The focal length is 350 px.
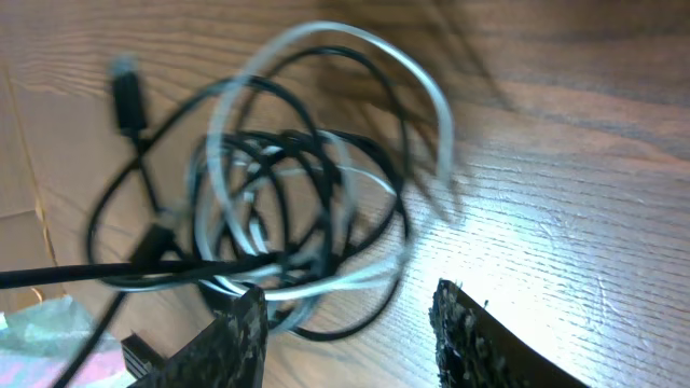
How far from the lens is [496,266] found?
0.192m

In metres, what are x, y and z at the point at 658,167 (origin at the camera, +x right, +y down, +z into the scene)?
(0.130, -0.010, 0.143)

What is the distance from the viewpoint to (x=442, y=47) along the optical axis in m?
0.182

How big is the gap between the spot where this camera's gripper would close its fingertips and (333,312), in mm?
192

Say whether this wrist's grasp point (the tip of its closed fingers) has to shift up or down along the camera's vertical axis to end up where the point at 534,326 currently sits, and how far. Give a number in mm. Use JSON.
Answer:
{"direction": "down", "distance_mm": 37}

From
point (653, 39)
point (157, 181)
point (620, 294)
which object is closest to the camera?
point (653, 39)

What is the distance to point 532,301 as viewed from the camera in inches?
7.28

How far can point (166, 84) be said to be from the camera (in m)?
0.341

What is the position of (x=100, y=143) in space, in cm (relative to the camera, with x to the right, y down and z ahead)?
(-32.7, -6.6, 47.0)

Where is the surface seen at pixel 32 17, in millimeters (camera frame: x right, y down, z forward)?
(-451, -255, 507)

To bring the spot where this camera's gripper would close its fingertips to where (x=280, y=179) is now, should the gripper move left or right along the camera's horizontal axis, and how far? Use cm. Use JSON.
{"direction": "left", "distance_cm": 4.8}

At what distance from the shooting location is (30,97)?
0.598 meters

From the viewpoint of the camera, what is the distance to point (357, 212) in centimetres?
23.9

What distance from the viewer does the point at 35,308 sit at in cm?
78.0

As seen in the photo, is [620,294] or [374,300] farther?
[374,300]

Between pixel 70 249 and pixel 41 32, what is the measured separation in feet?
1.295

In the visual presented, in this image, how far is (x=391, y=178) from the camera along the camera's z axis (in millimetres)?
218

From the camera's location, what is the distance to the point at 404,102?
0.201 metres

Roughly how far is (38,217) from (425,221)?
2.905ft

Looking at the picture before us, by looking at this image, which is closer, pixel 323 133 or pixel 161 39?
pixel 323 133

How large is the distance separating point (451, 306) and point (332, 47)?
186mm

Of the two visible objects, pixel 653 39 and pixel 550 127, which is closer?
pixel 653 39

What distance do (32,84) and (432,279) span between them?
0.716 m

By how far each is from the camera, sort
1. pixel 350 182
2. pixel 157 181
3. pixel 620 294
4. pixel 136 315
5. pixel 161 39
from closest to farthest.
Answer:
pixel 620 294 → pixel 350 182 → pixel 161 39 → pixel 157 181 → pixel 136 315

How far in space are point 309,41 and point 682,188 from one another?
8.14 inches

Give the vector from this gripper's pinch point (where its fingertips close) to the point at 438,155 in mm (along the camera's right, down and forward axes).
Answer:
(54, -56, 102)

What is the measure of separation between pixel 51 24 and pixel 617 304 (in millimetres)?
676
